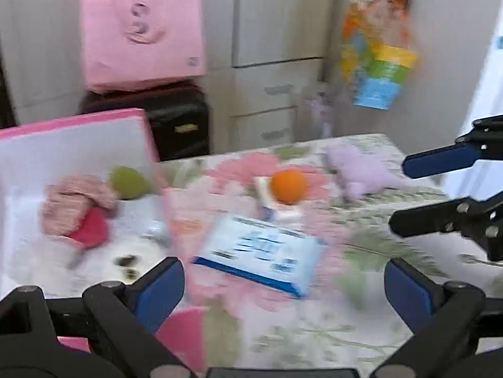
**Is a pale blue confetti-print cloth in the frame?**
No

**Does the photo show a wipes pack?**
Yes

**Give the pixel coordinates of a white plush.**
<126, 261>

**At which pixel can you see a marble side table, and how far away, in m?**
Can't see any marble side table

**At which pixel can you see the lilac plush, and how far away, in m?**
<361, 170>, 0.51 metres

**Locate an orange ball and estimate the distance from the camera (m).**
<288, 186>, 0.45 metres

